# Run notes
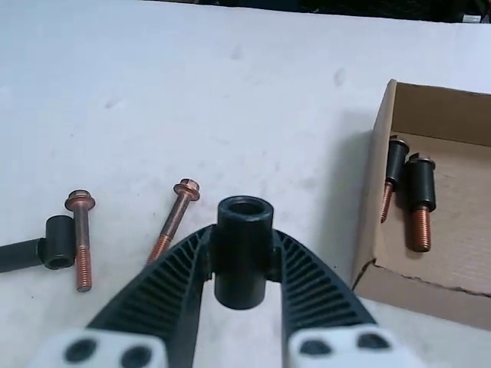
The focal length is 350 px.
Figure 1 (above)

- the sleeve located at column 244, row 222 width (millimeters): 21
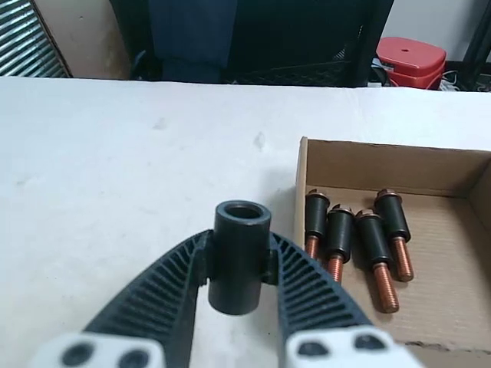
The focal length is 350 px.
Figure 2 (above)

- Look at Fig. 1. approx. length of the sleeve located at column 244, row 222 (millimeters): 42
